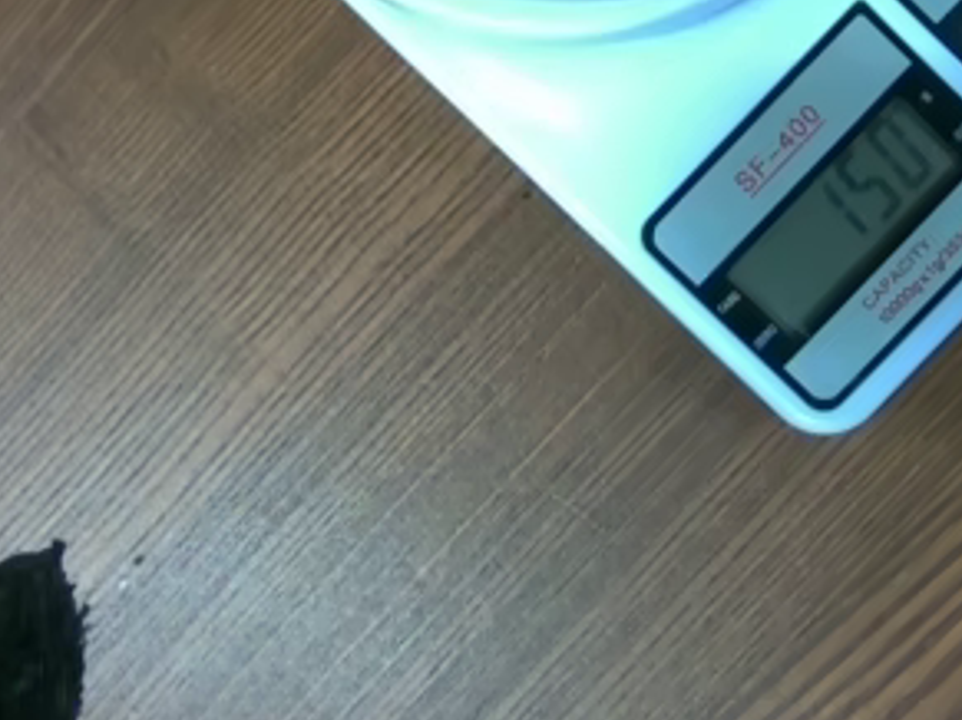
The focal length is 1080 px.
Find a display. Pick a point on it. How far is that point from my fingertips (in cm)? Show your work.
Where the fingertips would meet: pixel (595, 620), depth ~ 9.5 cm
Display: pixel (884, 176), depth ~ 22.3 cm
Ahead = object depth - fingertip depth = 22.3 - 9.5 = 12.8 cm
Right of the fingertips ~ 5.9 cm
Down from the fingertips ~ -4.7 cm
Total distance = sqrt(ahead**2 + right**2 + down**2) = sqrt(12.8**2 + 5.9**2 + (-4.7)**2) = 14.9 cm
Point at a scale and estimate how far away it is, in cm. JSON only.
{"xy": [818, 153], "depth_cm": 22.3}
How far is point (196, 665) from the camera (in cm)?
25.1
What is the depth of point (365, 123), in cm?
25.4
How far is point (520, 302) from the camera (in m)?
0.248
